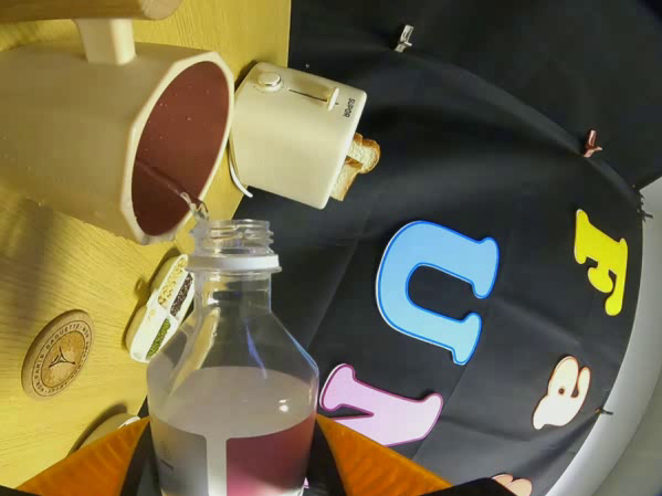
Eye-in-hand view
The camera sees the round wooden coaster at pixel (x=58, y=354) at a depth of 8 inches.
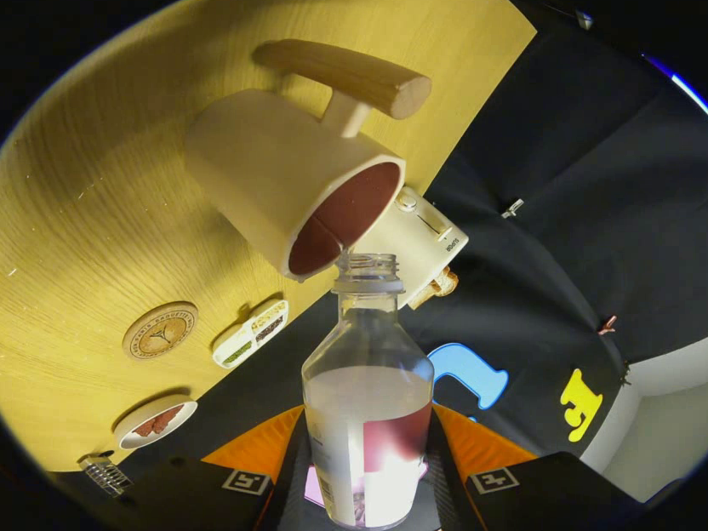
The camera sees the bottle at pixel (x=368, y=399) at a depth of 4 inches.
